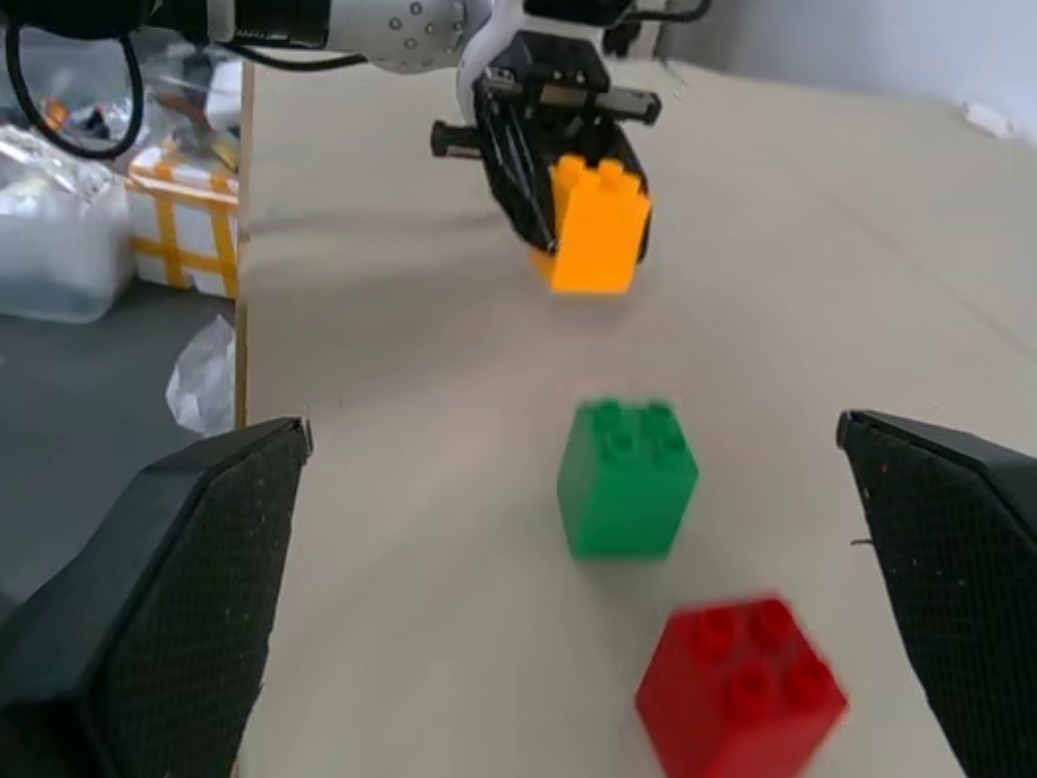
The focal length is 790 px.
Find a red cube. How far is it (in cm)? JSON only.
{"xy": [741, 701], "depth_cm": 16.2}
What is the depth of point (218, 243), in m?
1.311
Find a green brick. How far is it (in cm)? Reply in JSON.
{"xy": [627, 474], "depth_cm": 22.3}
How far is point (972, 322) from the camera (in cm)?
42.3
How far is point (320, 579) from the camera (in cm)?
21.6
